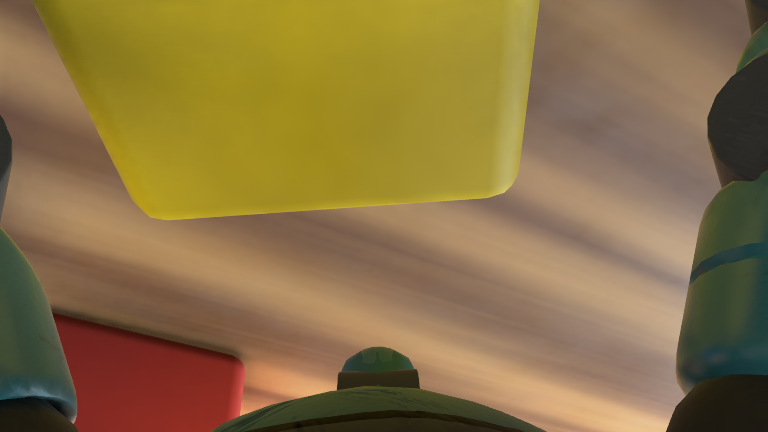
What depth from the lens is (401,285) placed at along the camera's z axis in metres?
0.26

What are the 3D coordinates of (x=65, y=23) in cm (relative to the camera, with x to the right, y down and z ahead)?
(-5.1, -3.1, 10.5)

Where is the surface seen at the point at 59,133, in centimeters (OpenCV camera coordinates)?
(-9.7, -2.5, 19.4)

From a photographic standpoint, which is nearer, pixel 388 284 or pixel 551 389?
pixel 388 284

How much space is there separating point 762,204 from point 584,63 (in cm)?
12.4

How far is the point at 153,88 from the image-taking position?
0.11 m

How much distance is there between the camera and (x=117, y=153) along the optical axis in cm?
12.6

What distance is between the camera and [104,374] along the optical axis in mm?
251

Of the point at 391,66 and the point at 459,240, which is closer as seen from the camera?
the point at 391,66

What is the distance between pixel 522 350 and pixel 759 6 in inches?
9.05

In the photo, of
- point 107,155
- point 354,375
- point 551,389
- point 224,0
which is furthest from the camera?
point 551,389

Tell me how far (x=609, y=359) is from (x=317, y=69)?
0.24 metres

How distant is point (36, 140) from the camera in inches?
7.71

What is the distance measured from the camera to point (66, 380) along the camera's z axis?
2.60 inches

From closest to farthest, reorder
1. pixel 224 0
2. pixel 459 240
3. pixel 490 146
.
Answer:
pixel 224 0 → pixel 490 146 → pixel 459 240

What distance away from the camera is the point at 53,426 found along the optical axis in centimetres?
6.0

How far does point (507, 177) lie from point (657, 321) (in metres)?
0.18

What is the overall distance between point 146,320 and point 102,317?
0.057ft

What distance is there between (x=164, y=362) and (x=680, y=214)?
0.680ft

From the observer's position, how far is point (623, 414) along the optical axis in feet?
1.14

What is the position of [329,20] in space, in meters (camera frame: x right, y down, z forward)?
(-0.009, -0.032, 0.105)

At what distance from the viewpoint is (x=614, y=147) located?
206 mm

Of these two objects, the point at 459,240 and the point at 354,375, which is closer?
the point at 354,375
